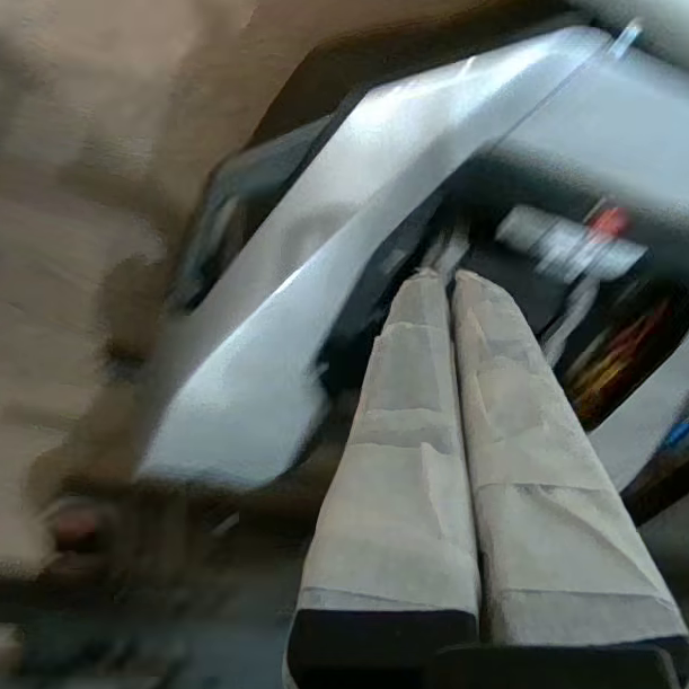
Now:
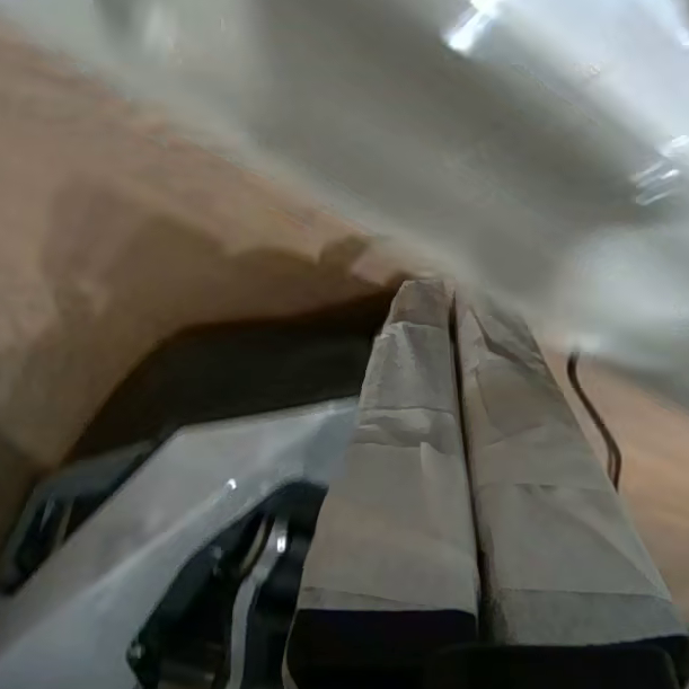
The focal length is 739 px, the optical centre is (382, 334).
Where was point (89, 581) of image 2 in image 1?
[274, 283]
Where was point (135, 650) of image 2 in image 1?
[321, 364]
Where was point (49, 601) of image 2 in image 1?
[234, 311]
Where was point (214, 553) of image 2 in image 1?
[401, 245]
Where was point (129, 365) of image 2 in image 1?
[275, 92]
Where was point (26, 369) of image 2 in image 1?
[172, 102]
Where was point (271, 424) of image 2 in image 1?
[466, 74]
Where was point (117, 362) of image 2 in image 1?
[264, 88]
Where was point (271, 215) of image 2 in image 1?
out of view
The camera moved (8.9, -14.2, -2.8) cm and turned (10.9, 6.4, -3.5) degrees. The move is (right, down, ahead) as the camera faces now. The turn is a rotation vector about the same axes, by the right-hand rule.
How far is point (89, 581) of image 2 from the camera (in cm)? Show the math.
Match in image 1: (274, 283)
Lens distortion: small
With the camera's turn undone = (274, 283) rotated by (-10.9, -6.4, 3.5) degrees = (186, 415)
Shift in y = 415 - 581 = -166 px
Pixels from centre = 415 - 334 = 81 px
Depth = (focal length * move down - pixels from centre * move ahead) / shift = (739 * (-14.2) - 81 * (-2.8)) / (-166) = (-10493.8 - (-226.8)) / (-166) = -10267 / (-166) = 61.8 cm
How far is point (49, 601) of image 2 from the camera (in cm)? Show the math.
Match in image 1: (234, 311)
Lens distortion: small
With the camera's turn undone = (234, 311) rotated by (-10.9, -6.4, 3.5) degrees = (141, 442)
Shift in y = 442 - 601 = -159 px
Pixels from centre = 442 - 334 = 108 px
Depth = (focal length * move down - pixels from centre * move ahead) / shift = (739 * (-14.2) - 108 * (-2.8)) / (-159) = (-10493.8 - (-302.4)) / (-159) = -10191.4 / (-159) = 64.1 cm
